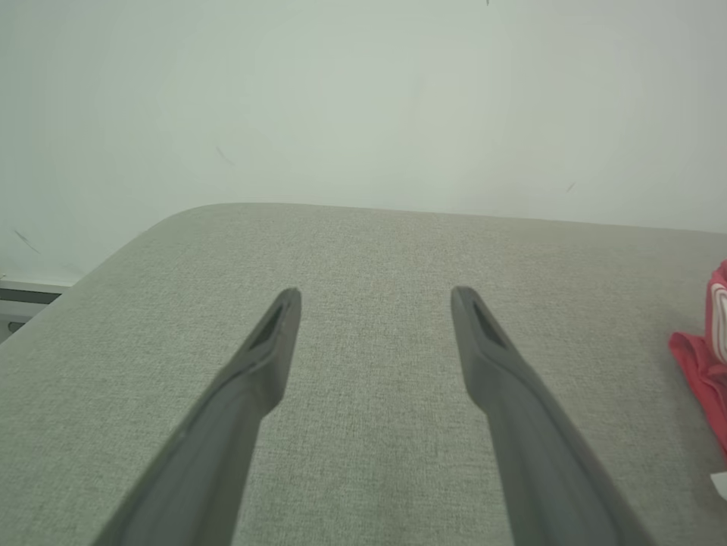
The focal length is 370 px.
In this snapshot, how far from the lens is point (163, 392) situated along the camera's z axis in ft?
0.741

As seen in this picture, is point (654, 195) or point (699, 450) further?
point (654, 195)

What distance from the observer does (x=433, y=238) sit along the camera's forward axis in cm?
39.3

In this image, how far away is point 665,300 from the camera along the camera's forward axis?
29.8 cm

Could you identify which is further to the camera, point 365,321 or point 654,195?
point 654,195

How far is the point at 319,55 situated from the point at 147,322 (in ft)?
1.517

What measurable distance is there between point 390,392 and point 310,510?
0.079 m

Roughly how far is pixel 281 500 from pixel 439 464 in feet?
0.271

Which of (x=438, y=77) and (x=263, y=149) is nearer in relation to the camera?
(x=438, y=77)

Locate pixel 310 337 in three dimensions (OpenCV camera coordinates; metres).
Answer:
(-0.037, 0.046, 0.261)

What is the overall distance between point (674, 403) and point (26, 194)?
1018 millimetres

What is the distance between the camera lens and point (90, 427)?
207 mm

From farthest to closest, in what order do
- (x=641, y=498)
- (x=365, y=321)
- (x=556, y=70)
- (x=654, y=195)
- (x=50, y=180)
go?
1. (x=50, y=180)
2. (x=654, y=195)
3. (x=556, y=70)
4. (x=365, y=321)
5. (x=641, y=498)

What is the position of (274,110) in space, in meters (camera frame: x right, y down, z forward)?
(-0.140, -0.258, 0.597)

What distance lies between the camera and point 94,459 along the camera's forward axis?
190 mm

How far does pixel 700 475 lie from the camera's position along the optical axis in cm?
17.9

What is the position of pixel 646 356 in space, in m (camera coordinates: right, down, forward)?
(0.197, 0.058, 0.244)

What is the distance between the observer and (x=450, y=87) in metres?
0.558

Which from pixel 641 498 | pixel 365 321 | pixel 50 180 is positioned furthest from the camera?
pixel 50 180

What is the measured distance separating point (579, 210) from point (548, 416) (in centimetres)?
66.9

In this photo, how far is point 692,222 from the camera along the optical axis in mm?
615

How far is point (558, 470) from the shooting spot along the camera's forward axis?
58 millimetres

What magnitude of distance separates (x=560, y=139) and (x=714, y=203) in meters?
0.302
